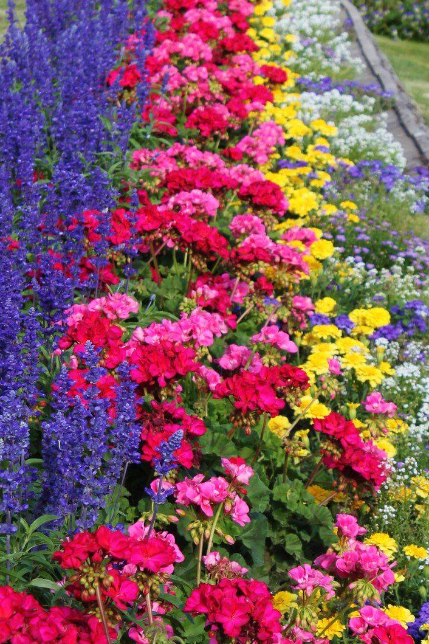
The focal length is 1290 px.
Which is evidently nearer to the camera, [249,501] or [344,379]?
[249,501]

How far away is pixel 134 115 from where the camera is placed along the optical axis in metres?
4.67

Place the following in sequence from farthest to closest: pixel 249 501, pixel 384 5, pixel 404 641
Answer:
pixel 384 5 > pixel 249 501 > pixel 404 641

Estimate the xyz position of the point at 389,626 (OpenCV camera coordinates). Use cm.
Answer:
(33, 58, 248)

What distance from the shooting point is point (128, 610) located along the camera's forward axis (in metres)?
2.37

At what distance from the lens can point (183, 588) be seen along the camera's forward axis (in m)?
2.62

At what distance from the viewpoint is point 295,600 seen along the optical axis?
2.62 m

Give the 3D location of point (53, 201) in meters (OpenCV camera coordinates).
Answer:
(-0.46, -0.34, 3.66)

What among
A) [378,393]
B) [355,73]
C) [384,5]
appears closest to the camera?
[378,393]

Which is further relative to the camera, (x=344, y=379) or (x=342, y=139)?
(x=342, y=139)

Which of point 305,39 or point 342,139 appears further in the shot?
point 305,39

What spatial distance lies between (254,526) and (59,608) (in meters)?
0.84

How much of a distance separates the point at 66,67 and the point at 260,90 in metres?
1.24

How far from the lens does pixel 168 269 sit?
4.00 m

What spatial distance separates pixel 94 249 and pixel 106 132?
109cm

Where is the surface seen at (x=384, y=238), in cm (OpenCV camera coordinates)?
(66, -32, 494)

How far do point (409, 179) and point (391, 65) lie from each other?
95.5 inches

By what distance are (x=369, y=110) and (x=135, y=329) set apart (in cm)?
358

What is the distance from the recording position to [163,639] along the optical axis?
7.61 feet

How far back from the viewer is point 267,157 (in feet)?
15.8

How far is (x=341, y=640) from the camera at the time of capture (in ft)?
9.05

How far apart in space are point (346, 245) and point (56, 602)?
2.76 m

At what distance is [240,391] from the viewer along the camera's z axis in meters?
2.89
